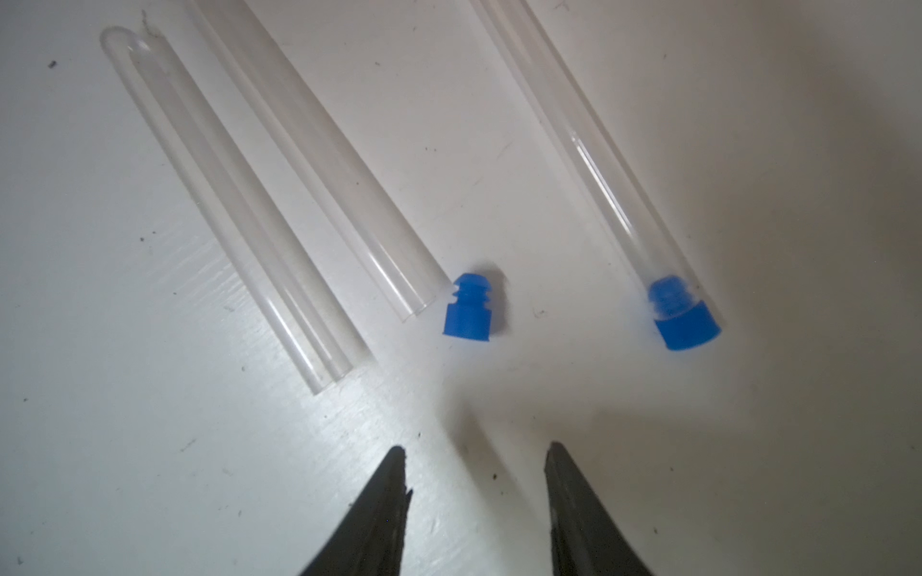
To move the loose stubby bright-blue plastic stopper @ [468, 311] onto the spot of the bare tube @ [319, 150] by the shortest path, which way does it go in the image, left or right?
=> left
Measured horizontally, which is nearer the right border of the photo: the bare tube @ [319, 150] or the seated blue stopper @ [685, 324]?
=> the seated blue stopper
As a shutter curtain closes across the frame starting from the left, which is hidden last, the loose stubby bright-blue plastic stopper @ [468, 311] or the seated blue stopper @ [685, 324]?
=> the seated blue stopper
